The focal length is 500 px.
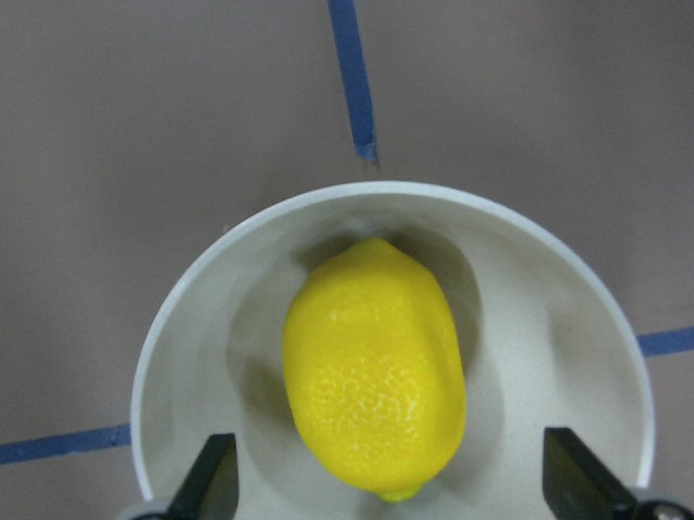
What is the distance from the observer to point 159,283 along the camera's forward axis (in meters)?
0.218

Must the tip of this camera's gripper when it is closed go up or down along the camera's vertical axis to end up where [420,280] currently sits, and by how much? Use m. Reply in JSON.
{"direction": "up", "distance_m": 0.051}

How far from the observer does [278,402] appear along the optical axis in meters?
0.210

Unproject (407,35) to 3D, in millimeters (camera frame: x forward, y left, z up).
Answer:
(196, -22, 87)

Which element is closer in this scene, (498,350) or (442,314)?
(442,314)

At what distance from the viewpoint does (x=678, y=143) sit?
19.5cm

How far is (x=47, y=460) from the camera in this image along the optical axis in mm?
235

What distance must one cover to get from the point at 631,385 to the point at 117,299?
0.649ft

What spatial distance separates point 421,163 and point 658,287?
10.9 cm

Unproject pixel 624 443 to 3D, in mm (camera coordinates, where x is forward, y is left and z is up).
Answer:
(149, -81, -55)

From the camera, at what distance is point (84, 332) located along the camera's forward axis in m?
0.224

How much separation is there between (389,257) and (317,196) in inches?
1.62

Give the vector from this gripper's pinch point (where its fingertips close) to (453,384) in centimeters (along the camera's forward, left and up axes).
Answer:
(0.3, -2.2, 1.7)

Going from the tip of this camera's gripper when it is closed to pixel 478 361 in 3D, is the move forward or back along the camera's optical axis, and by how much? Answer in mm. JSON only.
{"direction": "forward", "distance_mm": 50}

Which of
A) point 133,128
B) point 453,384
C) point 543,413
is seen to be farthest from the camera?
point 133,128

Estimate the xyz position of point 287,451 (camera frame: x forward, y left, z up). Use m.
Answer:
(0.208, 0.025, -0.079)

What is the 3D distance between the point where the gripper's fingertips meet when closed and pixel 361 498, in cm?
6.5

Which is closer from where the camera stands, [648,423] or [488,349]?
[648,423]

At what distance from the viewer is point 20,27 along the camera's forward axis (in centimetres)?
20.6

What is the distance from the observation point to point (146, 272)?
0.218 meters

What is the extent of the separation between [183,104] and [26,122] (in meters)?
0.069

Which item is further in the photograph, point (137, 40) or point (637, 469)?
point (137, 40)

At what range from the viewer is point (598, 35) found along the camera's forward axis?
191mm

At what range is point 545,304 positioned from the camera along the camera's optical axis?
17.5 centimetres

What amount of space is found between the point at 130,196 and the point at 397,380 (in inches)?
5.44

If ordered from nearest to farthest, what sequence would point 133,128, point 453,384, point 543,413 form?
point 453,384
point 543,413
point 133,128

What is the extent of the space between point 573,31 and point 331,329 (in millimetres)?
146
